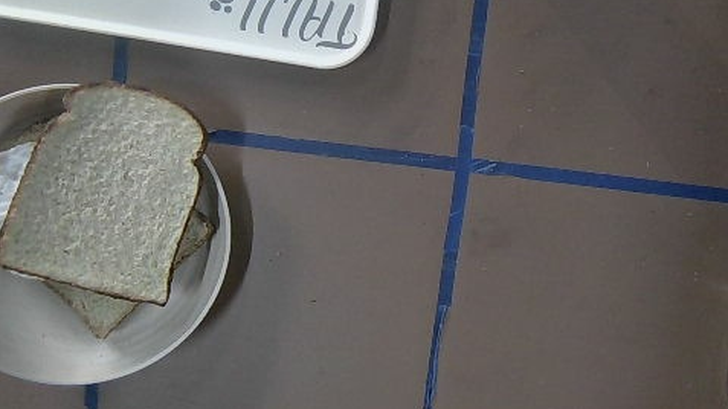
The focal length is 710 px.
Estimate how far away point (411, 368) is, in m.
0.508
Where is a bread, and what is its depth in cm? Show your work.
Location: (103, 202)
Edges: (76, 285), (134, 89)
Apparent span = sqrt((134 - 76)^2 + (285 - 89)^2) = 204 px
True span: about 13.3 cm
Distance from the camera = focal length * true span / apparent span = 710 * 13.3 / 204 = 46.3 cm
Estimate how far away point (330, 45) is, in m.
0.487
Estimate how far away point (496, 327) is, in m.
0.505
